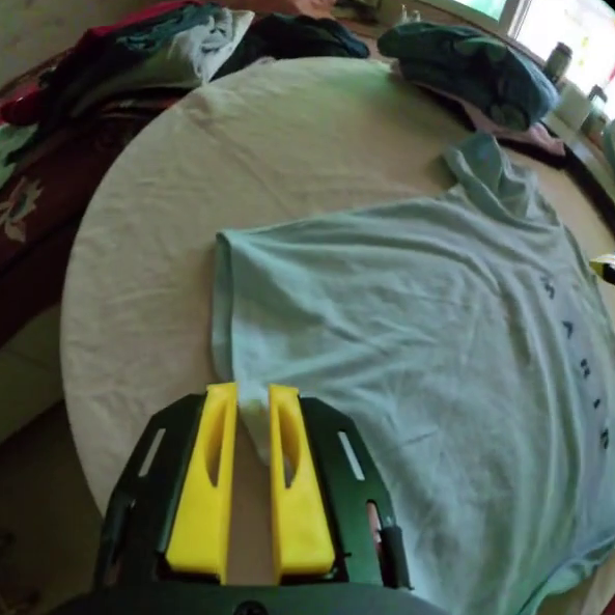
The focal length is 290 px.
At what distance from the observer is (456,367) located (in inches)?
7.89

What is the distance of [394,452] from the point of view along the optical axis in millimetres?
165

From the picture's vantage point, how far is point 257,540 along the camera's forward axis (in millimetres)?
131

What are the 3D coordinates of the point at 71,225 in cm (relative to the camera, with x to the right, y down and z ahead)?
(-30.9, -13.6, 31.6)

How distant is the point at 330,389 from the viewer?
176 mm

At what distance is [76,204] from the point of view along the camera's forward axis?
0.31 metres

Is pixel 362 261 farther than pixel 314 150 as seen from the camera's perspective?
No

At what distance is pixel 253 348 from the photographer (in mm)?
181

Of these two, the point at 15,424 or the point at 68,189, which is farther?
the point at 15,424

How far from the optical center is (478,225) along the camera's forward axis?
27.1cm

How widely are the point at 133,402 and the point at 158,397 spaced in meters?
0.02

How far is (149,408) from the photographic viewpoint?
15.8 centimetres

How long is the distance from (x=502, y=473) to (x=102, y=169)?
1.829ft

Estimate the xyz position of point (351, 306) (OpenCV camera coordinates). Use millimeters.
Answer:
(30, -1, 206)

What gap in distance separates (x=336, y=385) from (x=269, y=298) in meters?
0.07

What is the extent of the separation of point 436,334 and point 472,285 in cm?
6.3

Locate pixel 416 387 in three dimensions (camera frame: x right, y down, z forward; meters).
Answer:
(0.075, 0.050, 0.188)

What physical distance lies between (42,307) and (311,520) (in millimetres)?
528

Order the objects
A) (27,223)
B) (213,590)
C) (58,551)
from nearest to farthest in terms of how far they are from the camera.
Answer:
(213,590) < (27,223) < (58,551)

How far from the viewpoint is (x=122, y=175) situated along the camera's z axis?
25.6 cm

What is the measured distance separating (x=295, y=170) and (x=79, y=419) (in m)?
0.28

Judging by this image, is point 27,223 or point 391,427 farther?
point 27,223

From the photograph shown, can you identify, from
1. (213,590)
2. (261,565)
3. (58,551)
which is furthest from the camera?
(58,551)
